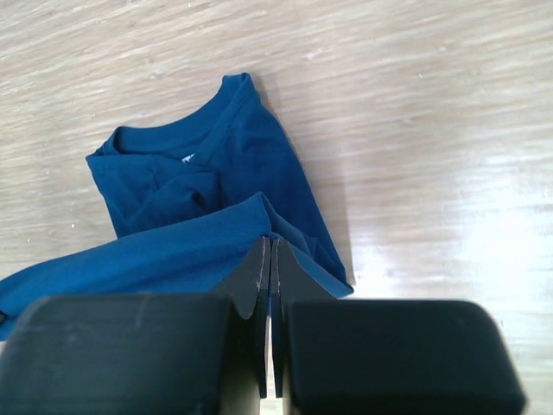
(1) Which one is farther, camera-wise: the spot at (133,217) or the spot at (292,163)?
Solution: the spot at (133,217)
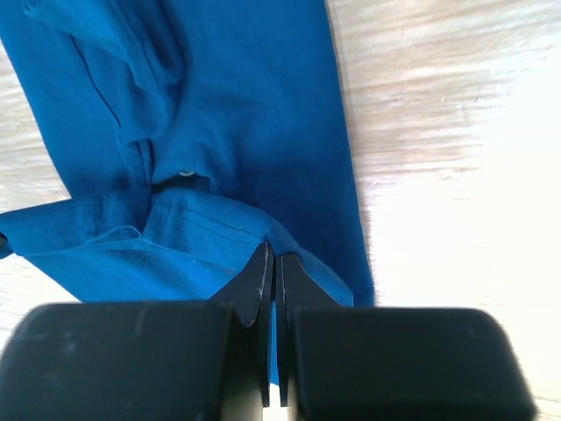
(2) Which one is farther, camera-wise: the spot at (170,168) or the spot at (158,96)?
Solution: the spot at (170,168)
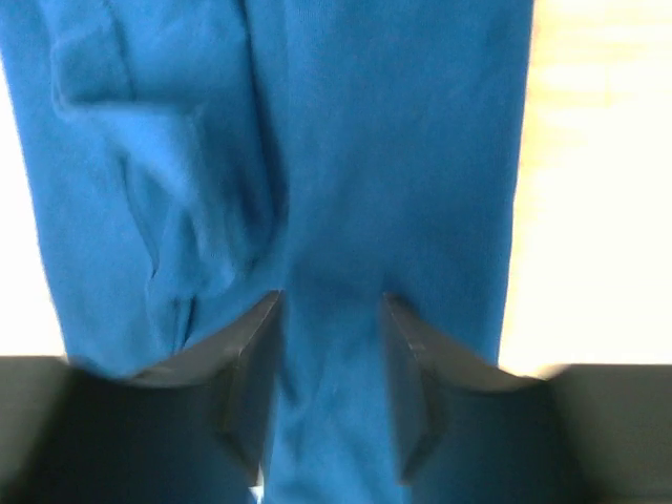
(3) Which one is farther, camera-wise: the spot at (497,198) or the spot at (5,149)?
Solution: the spot at (5,149)
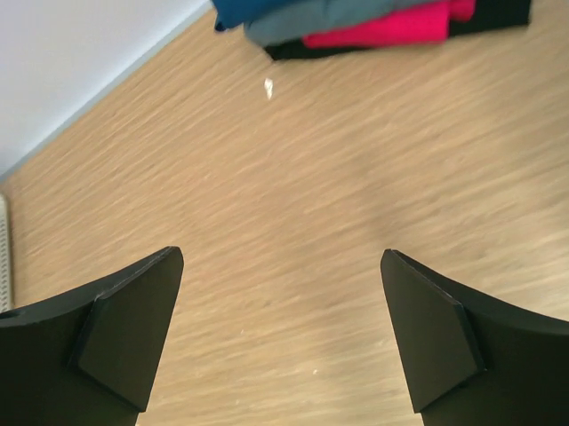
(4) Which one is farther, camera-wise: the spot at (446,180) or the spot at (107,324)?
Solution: the spot at (446,180)
